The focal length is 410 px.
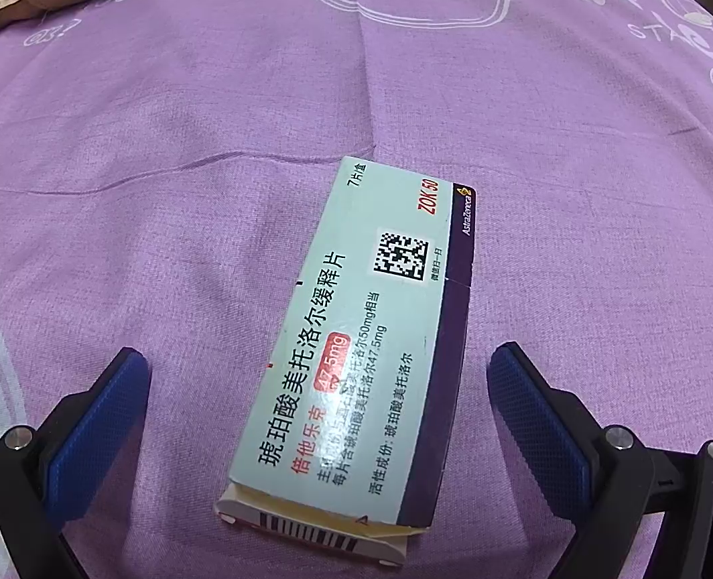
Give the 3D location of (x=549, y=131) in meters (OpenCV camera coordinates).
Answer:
(0.089, -0.068, 0.162)

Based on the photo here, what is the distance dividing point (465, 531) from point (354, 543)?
0.03 m

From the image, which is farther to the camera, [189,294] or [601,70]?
[601,70]

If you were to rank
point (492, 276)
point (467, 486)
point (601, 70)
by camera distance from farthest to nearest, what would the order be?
1. point (601, 70)
2. point (492, 276)
3. point (467, 486)

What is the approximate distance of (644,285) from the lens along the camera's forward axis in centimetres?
12.7

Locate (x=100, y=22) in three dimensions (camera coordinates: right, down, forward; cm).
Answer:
(-18.3, -18.8, 20.7)

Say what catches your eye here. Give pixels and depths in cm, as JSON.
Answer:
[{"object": "purple bed", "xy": [185, 152], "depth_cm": 14.3}, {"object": "medicine box", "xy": [365, 354], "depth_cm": 9.1}]

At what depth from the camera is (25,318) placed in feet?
0.35

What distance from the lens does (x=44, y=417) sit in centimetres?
9.4

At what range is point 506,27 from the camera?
209 mm

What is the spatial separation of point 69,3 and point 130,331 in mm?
325

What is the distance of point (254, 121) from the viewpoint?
0.15 m

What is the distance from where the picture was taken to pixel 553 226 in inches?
5.38

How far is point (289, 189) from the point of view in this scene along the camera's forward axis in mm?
137

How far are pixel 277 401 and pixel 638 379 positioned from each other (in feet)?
0.37

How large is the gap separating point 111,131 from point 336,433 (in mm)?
158

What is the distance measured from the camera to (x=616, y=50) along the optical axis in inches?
8.07

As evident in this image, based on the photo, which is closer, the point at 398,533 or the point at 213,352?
the point at 398,533
